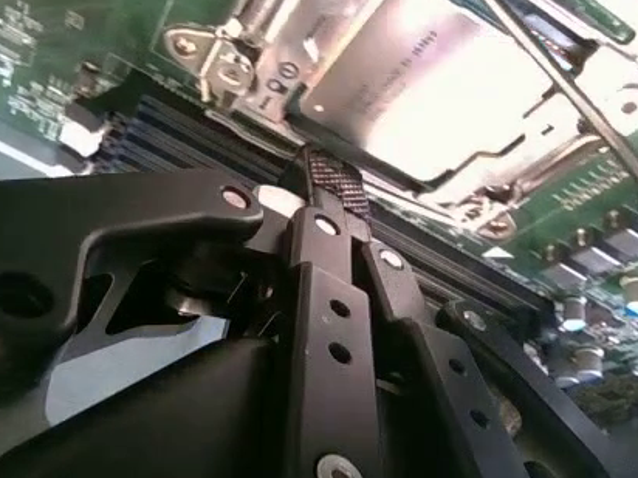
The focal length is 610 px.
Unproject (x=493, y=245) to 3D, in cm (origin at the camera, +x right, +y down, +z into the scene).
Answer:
(4.9, 0.2, 17.4)

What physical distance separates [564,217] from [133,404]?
0.414 ft

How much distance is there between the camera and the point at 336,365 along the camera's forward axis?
0.265ft

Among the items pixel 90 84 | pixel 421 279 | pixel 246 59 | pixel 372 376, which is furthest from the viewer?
pixel 421 279

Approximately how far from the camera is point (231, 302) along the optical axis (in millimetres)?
111

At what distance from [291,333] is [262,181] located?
9.0cm

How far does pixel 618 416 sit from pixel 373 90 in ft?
0.590

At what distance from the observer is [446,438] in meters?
0.079

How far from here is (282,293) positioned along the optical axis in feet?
0.330

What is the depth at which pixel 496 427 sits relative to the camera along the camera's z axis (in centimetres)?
8.4

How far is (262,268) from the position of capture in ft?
0.371

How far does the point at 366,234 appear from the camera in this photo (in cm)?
13.9

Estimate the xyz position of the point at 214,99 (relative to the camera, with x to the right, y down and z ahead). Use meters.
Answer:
(-0.025, -0.034, 0.145)

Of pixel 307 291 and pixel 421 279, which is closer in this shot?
pixel 307 291

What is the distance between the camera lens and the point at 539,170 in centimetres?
14.3

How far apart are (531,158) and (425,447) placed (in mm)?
80

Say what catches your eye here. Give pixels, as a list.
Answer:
- thin lever rod [578,102]
